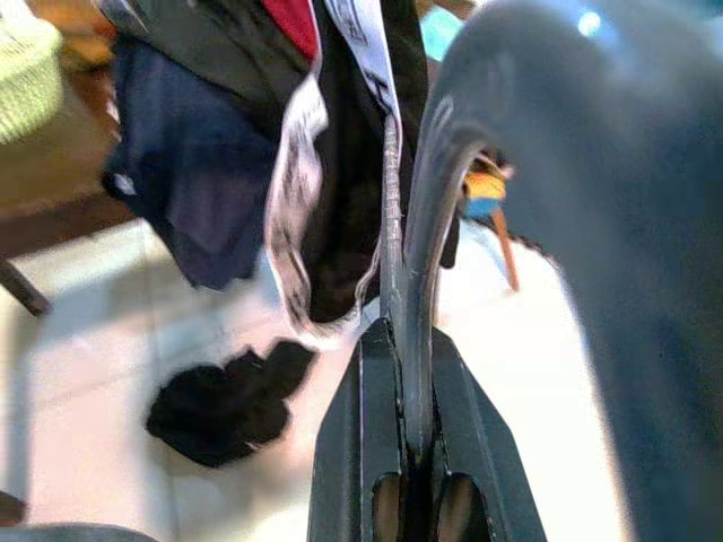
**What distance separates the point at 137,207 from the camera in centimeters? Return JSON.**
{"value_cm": 58.1}

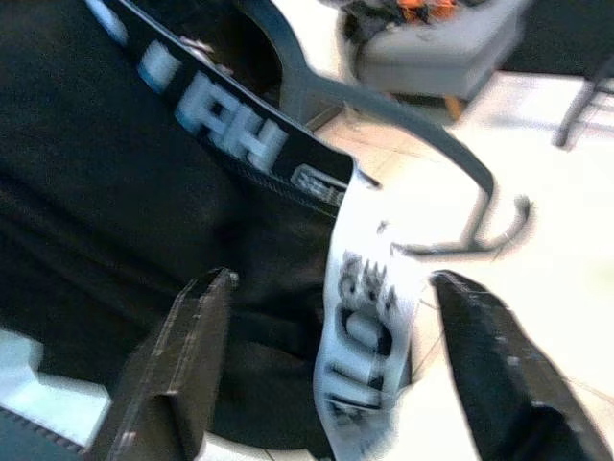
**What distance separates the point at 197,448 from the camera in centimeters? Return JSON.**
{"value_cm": 7.7}

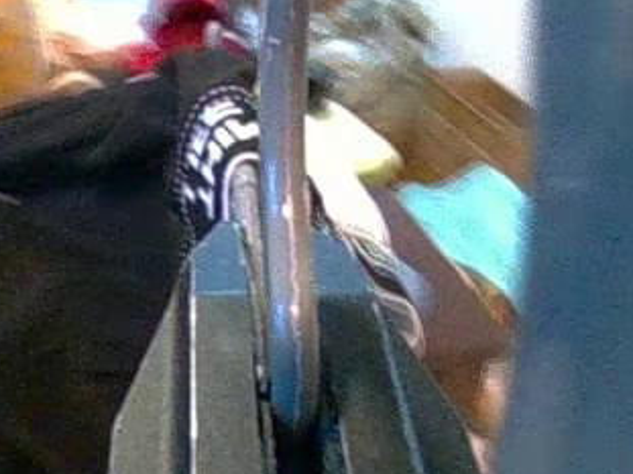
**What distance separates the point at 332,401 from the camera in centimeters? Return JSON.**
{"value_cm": 7.5}

